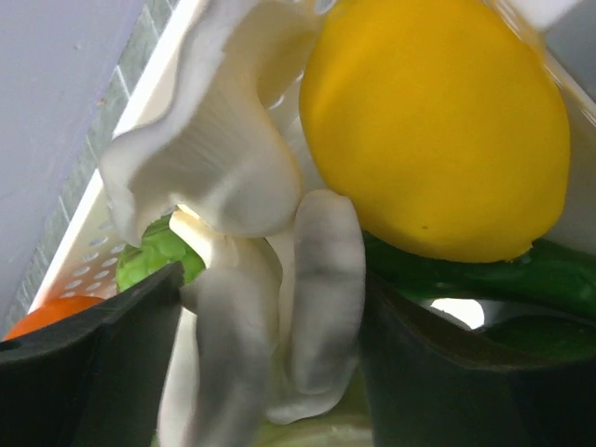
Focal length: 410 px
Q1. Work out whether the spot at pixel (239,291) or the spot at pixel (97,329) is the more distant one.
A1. The spot at pixel (239,291), I'd say.

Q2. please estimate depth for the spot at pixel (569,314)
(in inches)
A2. It's 4.8 inches away.

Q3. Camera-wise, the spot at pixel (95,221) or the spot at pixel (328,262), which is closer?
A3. The spot at pixel (328,262) sits closer.

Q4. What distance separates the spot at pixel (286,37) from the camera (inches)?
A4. It's about 3.8 inches away.

